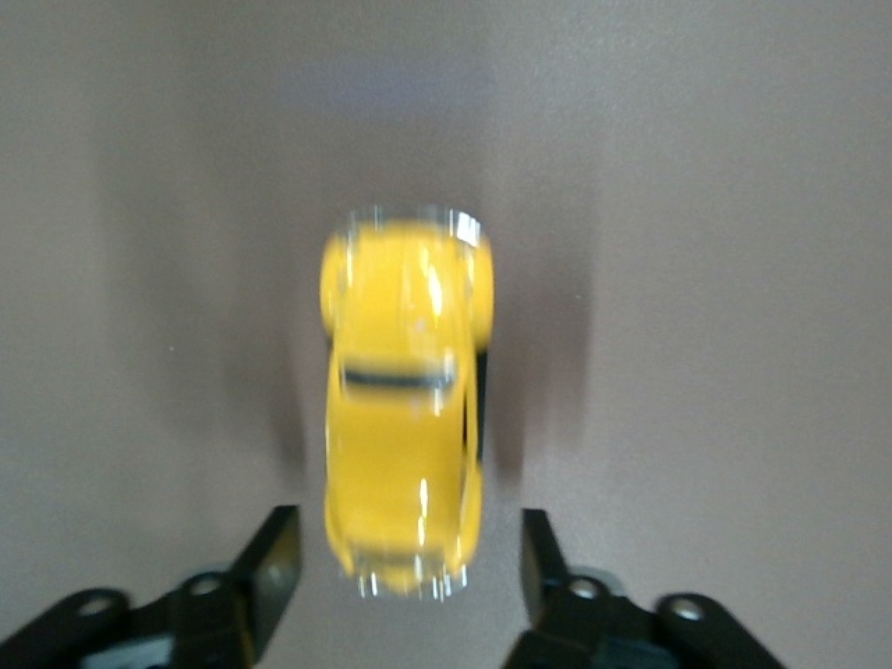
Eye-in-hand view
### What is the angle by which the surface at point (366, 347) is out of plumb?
76 deg.

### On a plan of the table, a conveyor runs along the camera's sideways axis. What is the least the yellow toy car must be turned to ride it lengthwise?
90 deg.

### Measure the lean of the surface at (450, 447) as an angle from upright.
62 deg.

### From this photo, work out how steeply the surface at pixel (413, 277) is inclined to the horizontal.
16 deg.

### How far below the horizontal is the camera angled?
80 deg.

